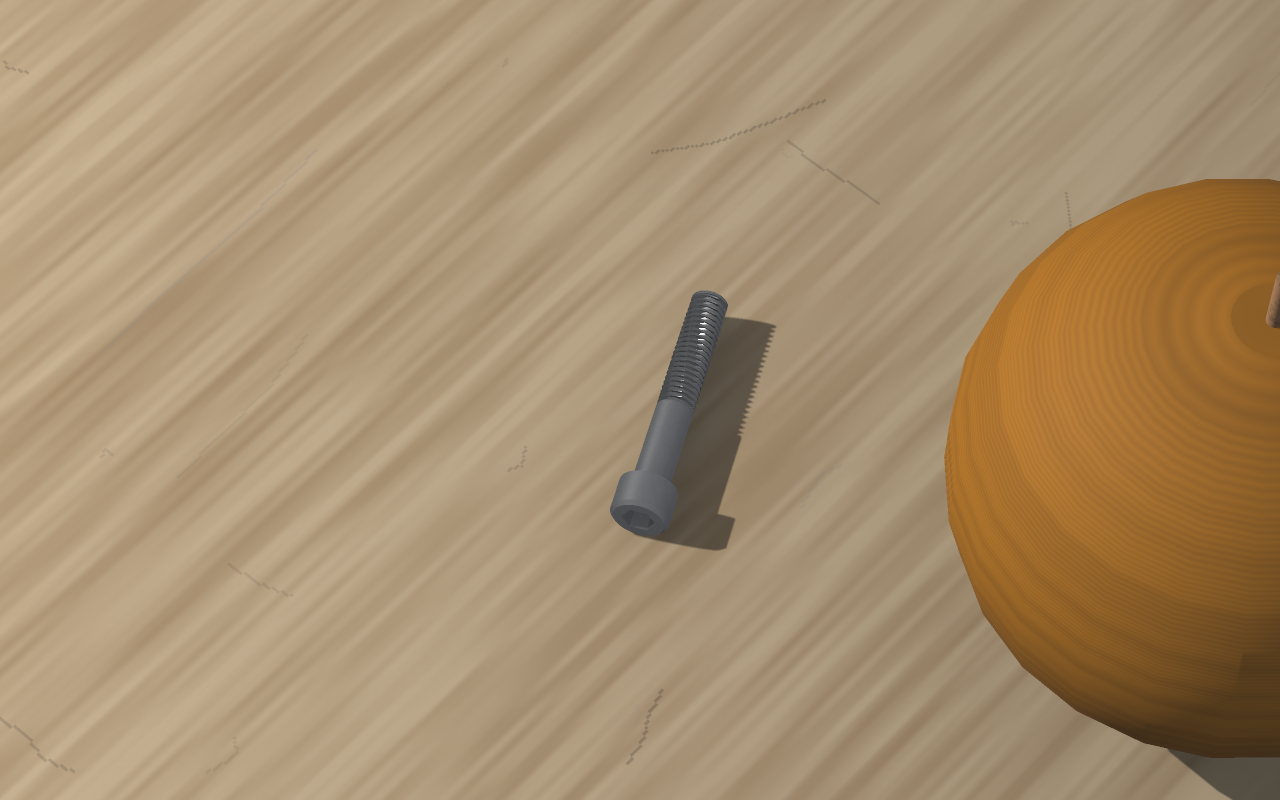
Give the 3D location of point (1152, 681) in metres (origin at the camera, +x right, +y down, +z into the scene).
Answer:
(0.071, 0.039, 0.658)

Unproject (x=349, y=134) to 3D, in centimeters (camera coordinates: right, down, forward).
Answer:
(-4.6, -4.2, 75.9)

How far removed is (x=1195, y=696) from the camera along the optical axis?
0.658 meters

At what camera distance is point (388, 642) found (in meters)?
0.709

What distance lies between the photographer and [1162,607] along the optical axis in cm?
65.0

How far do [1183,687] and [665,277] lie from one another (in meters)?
0.128

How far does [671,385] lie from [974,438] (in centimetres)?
7.2

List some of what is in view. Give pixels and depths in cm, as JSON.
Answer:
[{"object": "bolt", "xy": [670, 422], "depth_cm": 72.2}]

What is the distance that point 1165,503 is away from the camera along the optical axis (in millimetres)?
646

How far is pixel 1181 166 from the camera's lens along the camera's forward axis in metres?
0.760

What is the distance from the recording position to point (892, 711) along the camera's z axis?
705 millimetres

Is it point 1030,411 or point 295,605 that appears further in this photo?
point 295,605

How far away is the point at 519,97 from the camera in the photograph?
764mm

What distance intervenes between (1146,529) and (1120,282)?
3.6cm

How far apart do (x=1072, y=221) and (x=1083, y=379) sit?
103 mm

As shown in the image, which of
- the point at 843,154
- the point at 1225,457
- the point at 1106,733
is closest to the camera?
the point at 1225,457

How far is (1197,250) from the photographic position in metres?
0.660

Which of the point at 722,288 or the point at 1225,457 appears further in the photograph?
the point at 722,288
